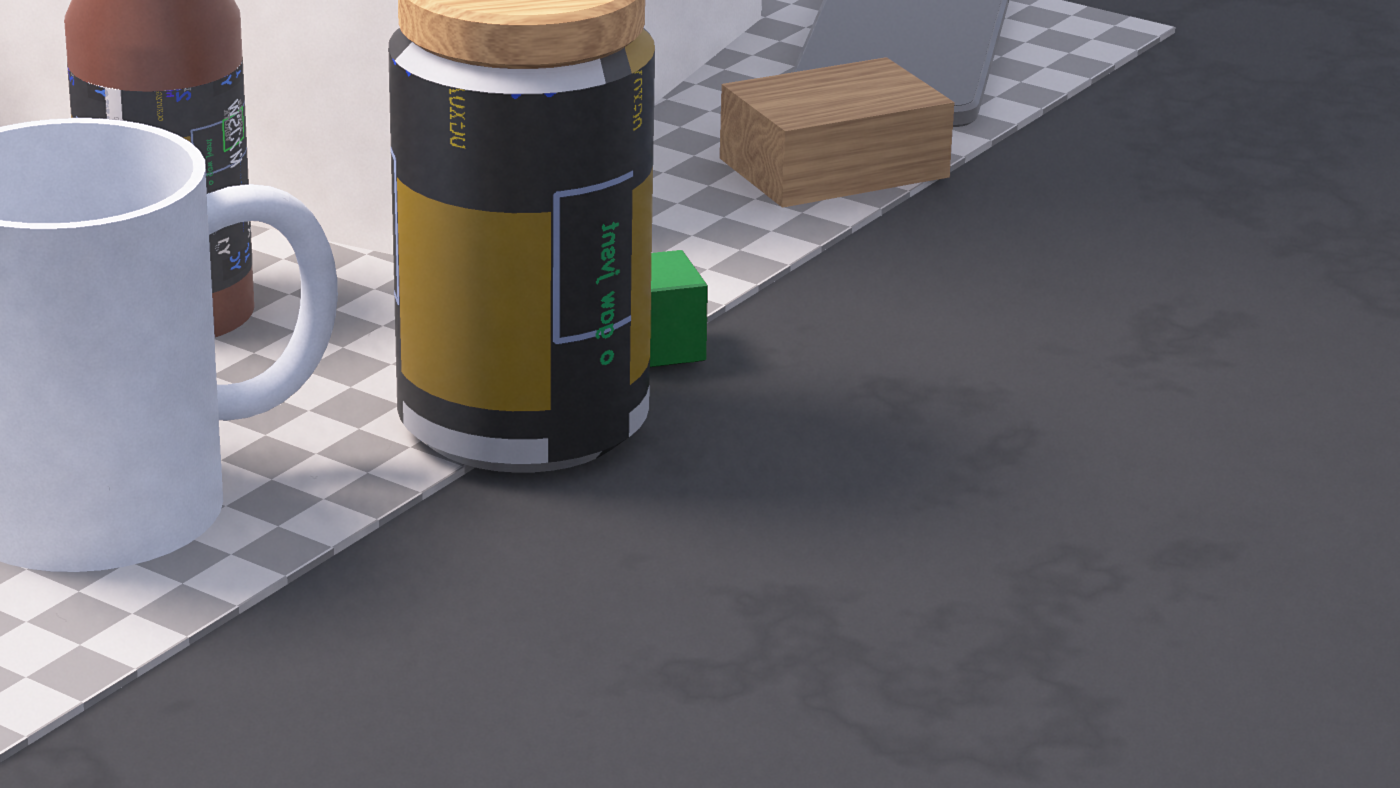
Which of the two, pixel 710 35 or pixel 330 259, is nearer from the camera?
pixel 330 259

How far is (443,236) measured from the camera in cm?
83.2

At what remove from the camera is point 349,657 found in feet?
2.56

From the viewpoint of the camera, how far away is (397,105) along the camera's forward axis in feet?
2.73

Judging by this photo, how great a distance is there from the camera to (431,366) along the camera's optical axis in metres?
0.85

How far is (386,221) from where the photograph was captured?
99.0 centimetres

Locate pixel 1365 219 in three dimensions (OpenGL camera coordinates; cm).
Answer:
(22.5, 5.9, -104.3)

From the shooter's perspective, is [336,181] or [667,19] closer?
[336,181]

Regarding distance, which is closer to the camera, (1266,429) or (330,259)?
(330,259)

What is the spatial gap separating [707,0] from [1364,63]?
25.4 centimetres

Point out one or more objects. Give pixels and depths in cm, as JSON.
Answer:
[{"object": "mug", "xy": [125, 340], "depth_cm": 78.7}, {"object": "jar", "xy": [522, 227], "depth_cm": 82.5}]

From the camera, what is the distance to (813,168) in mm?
1034

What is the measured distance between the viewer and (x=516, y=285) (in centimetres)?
83.3

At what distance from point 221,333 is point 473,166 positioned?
15.3cm

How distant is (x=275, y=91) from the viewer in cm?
98.6

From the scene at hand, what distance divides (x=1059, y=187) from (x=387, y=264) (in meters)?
0.24

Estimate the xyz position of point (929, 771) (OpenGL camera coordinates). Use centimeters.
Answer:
(5.5, -9.1, -74.2)

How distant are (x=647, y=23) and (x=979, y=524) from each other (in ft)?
1.02
